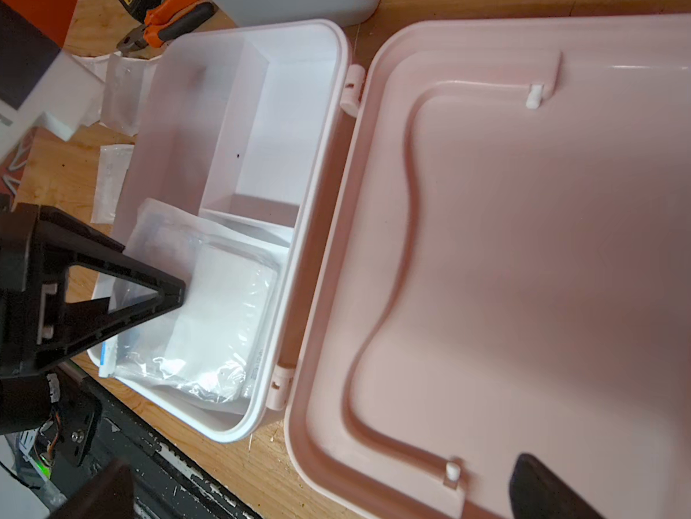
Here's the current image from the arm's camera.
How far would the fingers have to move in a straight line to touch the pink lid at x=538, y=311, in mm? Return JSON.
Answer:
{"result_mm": 132}
